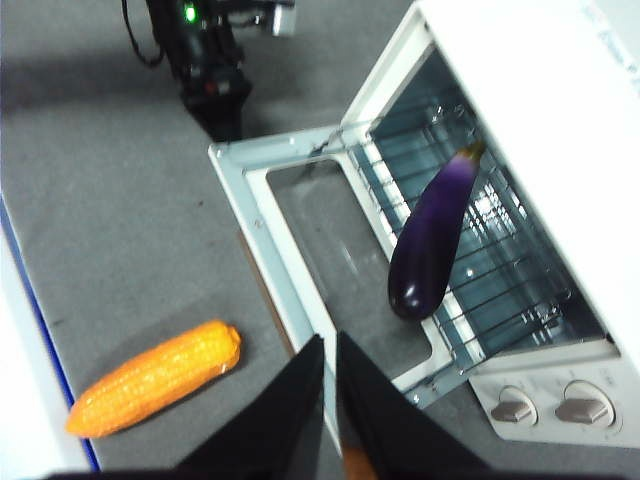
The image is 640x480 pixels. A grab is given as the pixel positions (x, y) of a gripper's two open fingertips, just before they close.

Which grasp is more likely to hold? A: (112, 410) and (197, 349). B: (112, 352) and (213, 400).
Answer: B

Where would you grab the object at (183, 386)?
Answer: [[139, 342], [174, 417]]

